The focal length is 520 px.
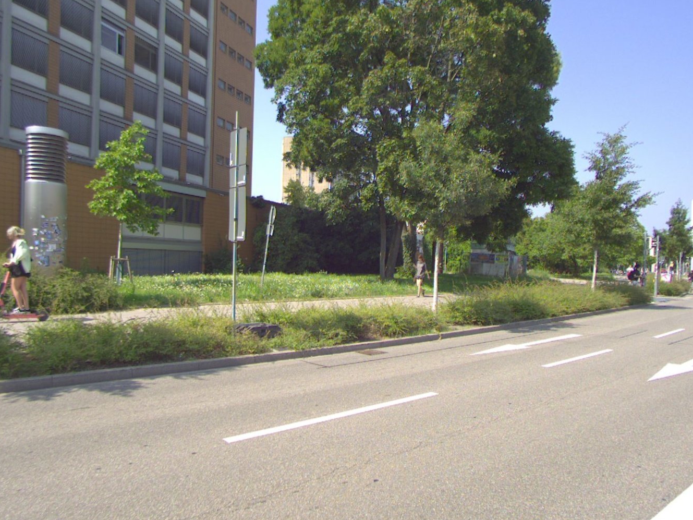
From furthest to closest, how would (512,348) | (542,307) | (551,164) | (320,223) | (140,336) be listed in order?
(320,223) → (551,164) → (542,307) → (512,348) → (140,336)

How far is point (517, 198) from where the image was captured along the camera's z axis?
2954 cm

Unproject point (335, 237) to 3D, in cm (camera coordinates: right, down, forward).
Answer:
(-81, -158, 3684)

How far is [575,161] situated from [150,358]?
2273 cm

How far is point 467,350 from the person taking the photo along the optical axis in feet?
32.3

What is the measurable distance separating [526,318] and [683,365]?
6476mm

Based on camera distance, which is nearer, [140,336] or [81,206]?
[140,336]

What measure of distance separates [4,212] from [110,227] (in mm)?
4743

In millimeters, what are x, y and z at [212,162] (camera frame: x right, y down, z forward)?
(-13017, -9074, 49572)

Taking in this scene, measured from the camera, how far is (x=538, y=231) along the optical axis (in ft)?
213

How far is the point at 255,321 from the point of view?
9730mm

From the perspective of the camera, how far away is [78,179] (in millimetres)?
20533

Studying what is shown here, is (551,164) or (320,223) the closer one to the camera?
(551,164)

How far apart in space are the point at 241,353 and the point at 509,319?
8658 mm

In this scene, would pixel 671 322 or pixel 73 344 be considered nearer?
pixel 73 344

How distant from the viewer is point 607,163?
2161 cm

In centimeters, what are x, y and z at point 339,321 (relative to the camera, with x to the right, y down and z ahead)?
(-16, 118, 1024)

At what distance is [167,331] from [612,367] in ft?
22.9

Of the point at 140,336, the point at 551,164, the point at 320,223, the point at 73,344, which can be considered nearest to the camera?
the point at 73,344

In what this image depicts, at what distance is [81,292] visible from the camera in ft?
38.7

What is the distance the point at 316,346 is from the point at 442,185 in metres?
5.17

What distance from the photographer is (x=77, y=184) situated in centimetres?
2055

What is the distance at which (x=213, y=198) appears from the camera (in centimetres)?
2855
